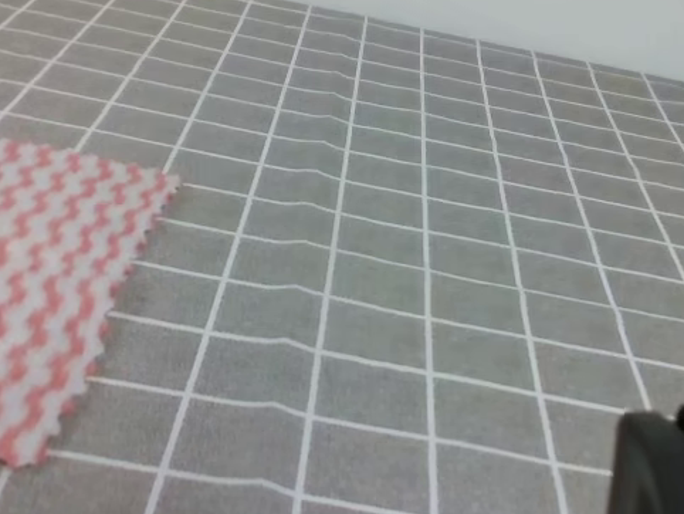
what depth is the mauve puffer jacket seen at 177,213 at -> I can't tell, because I don't see any mauve puffer jacket.
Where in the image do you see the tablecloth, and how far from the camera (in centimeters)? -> 366,215, 45.3 cm
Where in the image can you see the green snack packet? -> The camera can't see the green snack packet from here.
